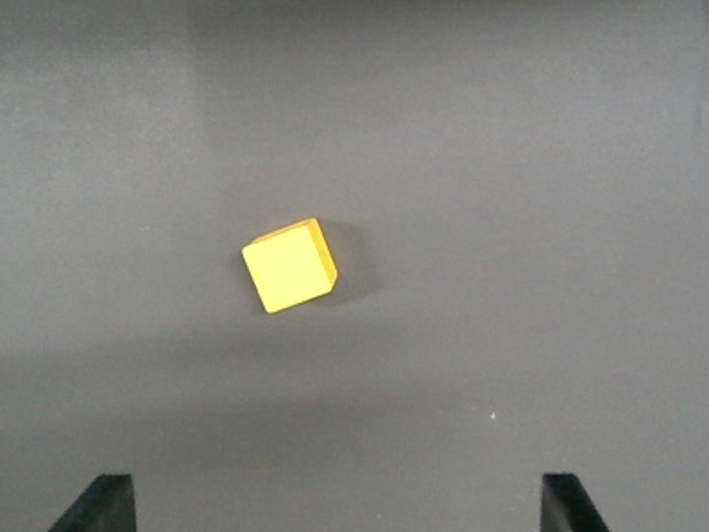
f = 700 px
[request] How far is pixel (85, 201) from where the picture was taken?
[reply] 544 millimeters
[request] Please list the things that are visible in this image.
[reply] A yellow block, a grey surface and two dark gripper fingers.
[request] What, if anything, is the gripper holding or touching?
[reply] Nothing; the gripper is empty.
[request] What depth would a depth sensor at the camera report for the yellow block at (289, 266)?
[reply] 491 millimeters
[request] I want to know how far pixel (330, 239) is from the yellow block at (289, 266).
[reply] 56 millimeters
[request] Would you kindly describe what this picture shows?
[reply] A yellow block rests on a plain grey surface, with the tips of two dark gripper fingers visible at the bottom edge of the picture.
